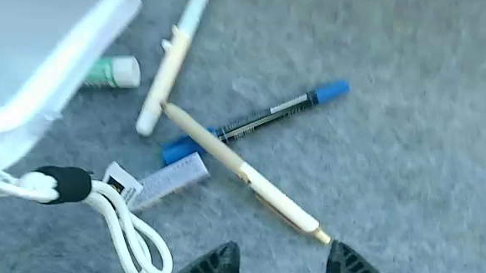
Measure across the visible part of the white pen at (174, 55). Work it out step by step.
Real span ≈ 1.4 cm
Edges: (165, 51), (184, 59)
Span in pixels = √((184 − 165)² + (59 − 51)²) = 21 px
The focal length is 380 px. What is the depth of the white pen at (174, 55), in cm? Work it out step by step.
Distance from the camera = focal length × real span ÷ span in pixels = 380 × 1.4 ÷ 21 = 25.3 cm
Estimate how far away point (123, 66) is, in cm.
25.6
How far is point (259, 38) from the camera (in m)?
0.28
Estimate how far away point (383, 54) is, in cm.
28.4
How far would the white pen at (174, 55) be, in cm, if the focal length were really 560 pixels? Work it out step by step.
Distance from the camera = focal length × real span ÷ span in pixels = 560 × 1.4 ÷ 21 = 37.3 cm
